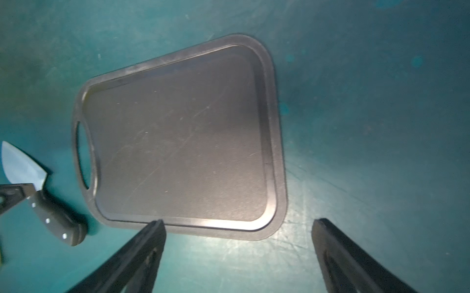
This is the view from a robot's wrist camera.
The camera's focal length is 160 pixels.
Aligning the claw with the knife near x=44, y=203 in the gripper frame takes 13 in to the left and 5 in down.
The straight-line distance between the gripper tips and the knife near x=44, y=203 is 15 in.
